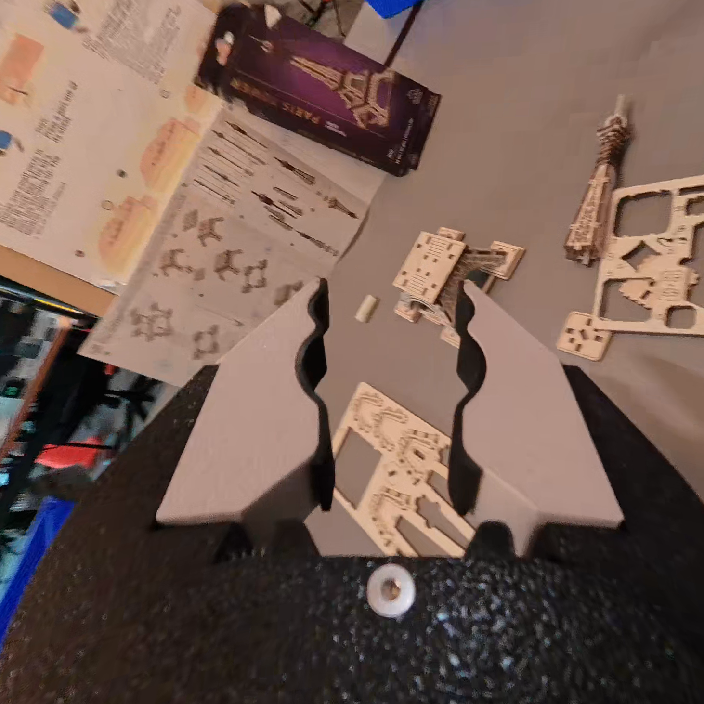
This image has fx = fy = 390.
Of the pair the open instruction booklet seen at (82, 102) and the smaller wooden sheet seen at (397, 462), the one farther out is the open instruction booklet.
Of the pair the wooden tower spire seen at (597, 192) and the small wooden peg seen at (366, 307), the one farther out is the small wooden peg.
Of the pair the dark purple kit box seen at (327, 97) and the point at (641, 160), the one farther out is the dark purple kit box seen at (327, 97).
